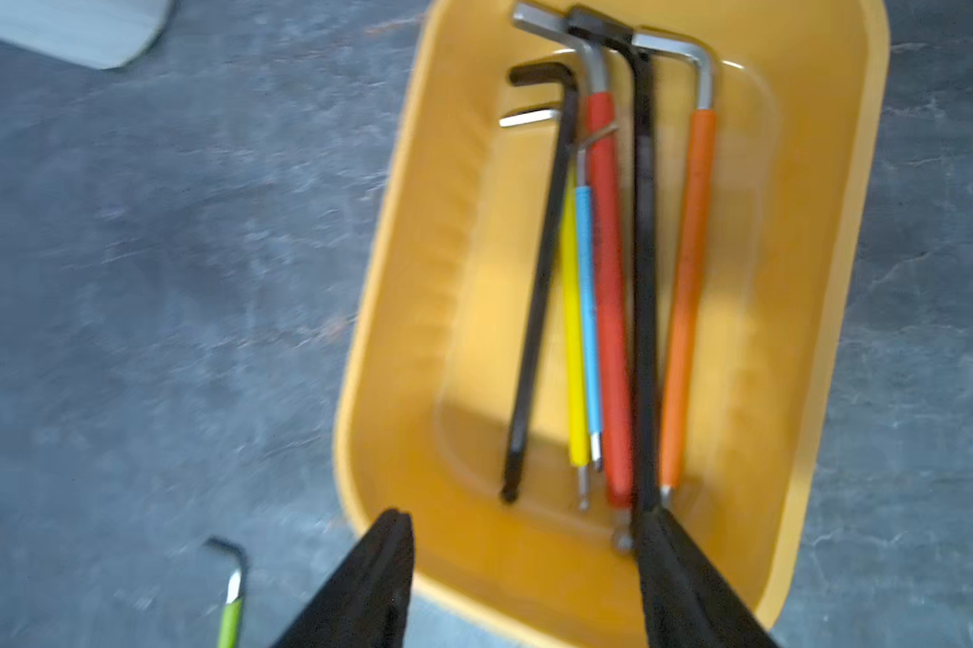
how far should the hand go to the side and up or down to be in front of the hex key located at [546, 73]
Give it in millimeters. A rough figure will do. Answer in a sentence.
The alignment correction needed for the hex key located at [546, 73] in the tool frame is 12 mm right and 81 mm up.

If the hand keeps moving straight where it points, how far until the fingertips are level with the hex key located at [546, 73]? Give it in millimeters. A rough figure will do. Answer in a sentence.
Looking down the gripper's axis, the fingertips are behind the hex key located at [546, 73] by 170 mm.

